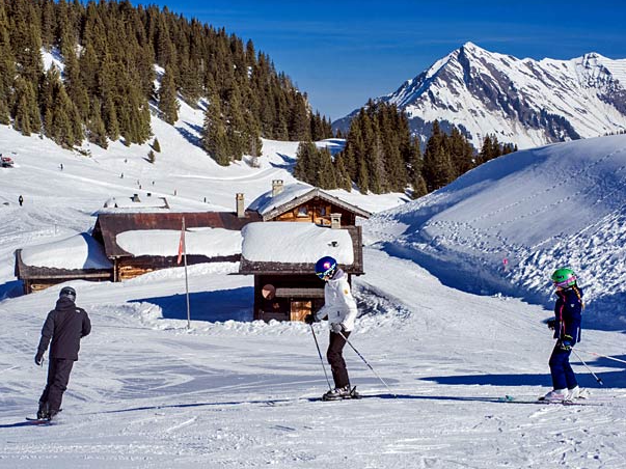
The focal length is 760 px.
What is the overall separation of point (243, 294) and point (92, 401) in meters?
17.8

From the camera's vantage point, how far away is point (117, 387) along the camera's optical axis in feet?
54.1

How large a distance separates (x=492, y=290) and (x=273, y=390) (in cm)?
2418

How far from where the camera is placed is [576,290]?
9024 millimetres

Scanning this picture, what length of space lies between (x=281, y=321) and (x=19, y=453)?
20438mm

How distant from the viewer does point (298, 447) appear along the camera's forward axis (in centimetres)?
696

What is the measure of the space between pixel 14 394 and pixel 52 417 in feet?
23.0

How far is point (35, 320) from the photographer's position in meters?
28.7

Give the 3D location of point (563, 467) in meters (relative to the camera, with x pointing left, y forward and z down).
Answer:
(-1.95, 6.01, 1.82)

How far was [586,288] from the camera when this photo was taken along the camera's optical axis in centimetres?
3156

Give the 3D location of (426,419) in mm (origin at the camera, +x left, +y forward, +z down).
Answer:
(-1200, 8146, 1968)

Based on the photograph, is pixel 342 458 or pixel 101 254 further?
pixel 101 254

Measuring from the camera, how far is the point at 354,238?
28.8 meters

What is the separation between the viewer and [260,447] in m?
7.02

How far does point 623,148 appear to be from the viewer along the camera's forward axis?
4853 centimetres

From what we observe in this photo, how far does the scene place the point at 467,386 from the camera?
38.0ft

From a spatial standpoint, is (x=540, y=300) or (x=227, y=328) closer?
(x=227, y=328)

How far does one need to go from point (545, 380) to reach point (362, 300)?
17.4 metres

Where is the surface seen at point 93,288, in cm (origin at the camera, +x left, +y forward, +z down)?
(1022, 3535, 254)

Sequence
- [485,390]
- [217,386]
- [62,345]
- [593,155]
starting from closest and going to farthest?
1. [62,345]
2. [485,390]
3. [217,386]
4. [593,155]

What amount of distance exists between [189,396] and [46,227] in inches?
1698

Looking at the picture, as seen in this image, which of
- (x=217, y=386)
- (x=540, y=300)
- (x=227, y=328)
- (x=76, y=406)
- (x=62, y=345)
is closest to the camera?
(x=62, y=345)

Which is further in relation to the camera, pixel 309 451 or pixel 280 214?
pixel 280 214
